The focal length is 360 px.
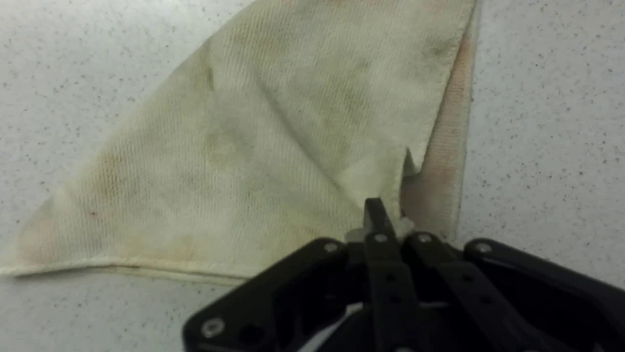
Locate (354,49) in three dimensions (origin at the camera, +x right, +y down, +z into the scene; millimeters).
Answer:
(23, -72, 202)

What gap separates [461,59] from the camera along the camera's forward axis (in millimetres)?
203

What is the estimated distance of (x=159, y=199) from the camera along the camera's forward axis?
0.20m

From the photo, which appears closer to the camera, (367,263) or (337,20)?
(367,263)

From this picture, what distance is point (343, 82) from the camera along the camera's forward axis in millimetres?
203

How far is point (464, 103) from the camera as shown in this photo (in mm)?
205

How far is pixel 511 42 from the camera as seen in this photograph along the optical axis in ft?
0.67

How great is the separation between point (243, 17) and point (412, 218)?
0.15 meters

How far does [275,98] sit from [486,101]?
122mm

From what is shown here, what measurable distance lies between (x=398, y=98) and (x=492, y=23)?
0.07 metres

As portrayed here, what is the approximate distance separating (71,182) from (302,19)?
161mm

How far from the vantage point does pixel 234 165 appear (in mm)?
203

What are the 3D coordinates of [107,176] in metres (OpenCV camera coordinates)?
(-0.118, 0.000, 0.204)

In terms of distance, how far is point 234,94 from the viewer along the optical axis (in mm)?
197

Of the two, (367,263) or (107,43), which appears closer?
(367,263)

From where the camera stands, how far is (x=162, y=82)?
0.20 m

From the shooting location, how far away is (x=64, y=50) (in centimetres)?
20.8

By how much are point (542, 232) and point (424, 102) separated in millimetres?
106

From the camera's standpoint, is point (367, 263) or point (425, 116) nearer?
point (367, 263)

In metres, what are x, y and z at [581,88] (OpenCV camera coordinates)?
(0.153, -0.050, 0.204)
